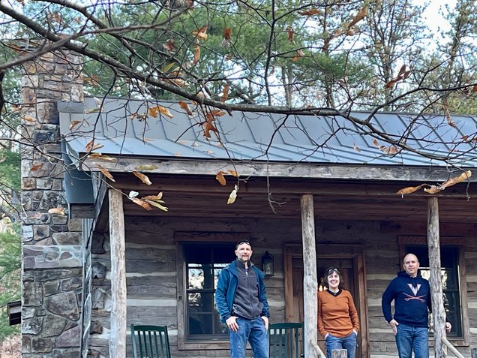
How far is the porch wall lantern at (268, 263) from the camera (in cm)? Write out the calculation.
Endpoints: (267, 250), (268, 276)
Real size: about 35.8 cm
Size in pixels = sqrt((268 - 267)^2 + (276 - 250)^2) = 26 px
Focal length: about 880 px
Depth = focal length * real size / size in pixels = 880 * 35.8 / 26 = 1211.7 cm
